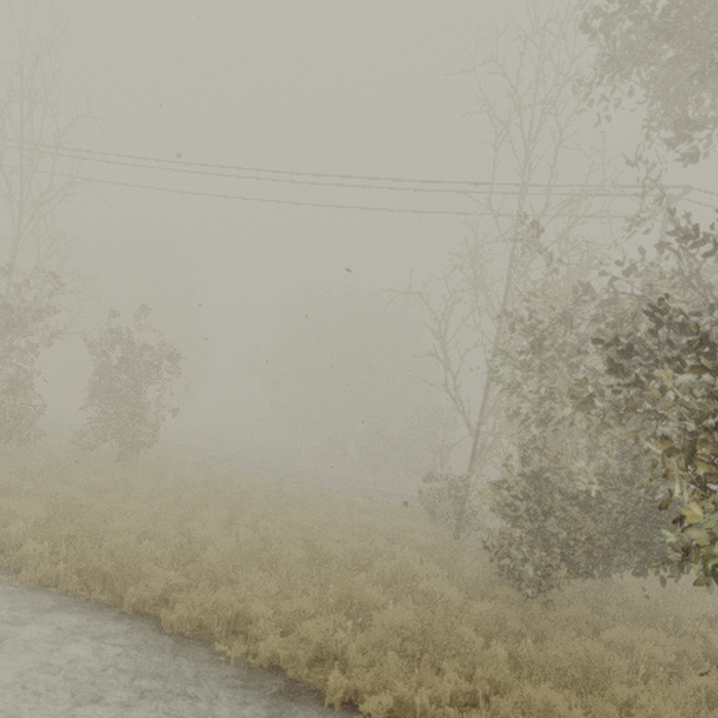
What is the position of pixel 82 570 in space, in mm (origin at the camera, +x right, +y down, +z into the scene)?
(-4244, 3279, 8008)

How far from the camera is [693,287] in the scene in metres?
9.43

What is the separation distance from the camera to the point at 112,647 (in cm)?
642

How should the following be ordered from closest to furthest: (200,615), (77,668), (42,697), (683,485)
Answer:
(683,485) → (42,697) → (77,668) → (200,615)

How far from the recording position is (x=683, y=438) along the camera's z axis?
433cm

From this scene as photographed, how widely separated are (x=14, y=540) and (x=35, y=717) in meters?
4.41

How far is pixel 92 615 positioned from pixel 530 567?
25.5 ft

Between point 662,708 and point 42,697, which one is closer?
point 42,697

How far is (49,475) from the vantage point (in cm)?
1360

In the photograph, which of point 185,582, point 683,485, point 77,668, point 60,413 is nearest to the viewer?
point 683,485

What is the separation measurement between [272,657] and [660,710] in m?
4.80

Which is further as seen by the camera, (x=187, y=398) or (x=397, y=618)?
(x=187, y=398)

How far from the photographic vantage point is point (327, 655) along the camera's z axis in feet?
22.2

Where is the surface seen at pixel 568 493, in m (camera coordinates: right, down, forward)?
(4.42, 2.88, 11.04)

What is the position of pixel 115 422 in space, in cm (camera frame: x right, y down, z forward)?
(-825, 222, 1801)

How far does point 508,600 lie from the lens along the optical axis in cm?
1012

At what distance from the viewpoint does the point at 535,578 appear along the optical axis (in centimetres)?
1035

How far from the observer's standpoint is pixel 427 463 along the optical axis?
3357 cm

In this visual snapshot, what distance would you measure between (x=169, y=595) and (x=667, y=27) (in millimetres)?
12565

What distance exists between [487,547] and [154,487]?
372 inches

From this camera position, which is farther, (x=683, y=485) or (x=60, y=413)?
(x=60, y=413)

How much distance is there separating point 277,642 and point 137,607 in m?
2.23
